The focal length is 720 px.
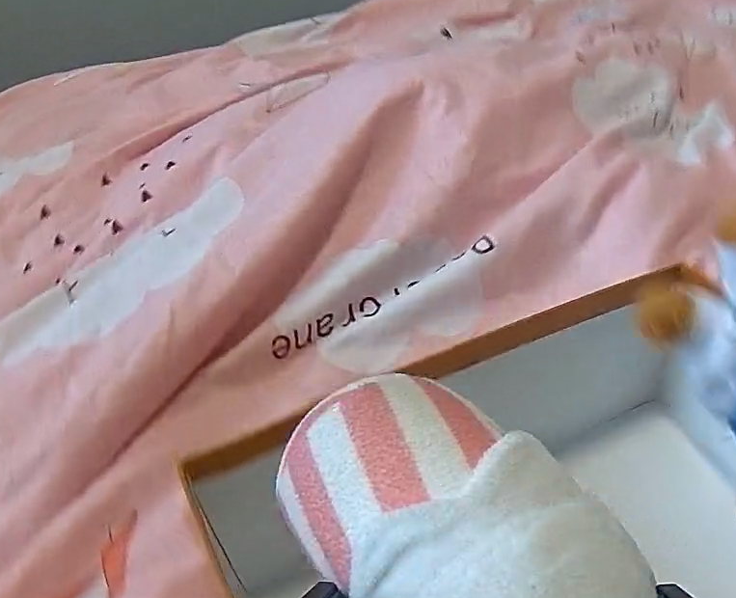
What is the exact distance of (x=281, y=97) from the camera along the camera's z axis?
0.673 meters

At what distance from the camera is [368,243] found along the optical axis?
0.509 meters

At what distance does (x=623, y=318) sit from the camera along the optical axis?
388mm

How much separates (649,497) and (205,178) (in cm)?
42.8

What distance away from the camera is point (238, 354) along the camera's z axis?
1.532 ft

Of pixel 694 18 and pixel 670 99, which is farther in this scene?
pixel 694 18

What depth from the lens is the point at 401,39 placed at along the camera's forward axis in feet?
2.857

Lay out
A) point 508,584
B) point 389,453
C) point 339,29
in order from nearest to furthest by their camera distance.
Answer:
point 508,584, point 389,453, point 339,29

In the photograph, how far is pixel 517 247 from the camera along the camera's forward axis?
0.501 m

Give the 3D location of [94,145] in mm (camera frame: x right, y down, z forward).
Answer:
(-302, -175, 742)

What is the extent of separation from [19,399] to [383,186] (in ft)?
0.968

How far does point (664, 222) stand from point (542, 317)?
20.8cm

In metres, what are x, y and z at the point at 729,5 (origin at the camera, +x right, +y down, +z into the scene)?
(0.581, -0.532, 1.055)

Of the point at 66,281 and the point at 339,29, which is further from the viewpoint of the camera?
the point at 339,29

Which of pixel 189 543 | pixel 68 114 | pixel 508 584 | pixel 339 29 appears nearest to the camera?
pixel 508 584

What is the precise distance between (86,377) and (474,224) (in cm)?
28.7

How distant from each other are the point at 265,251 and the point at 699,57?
26.35 inches

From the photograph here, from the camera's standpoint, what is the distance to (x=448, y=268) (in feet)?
1.621

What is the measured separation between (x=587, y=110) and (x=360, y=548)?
1.857ft

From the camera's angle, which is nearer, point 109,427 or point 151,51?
point 109,427

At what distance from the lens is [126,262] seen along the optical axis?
514 mm

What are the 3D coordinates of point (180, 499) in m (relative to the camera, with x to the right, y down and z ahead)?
(-0.111, 0.110, 0.397)

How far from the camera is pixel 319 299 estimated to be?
490 mm
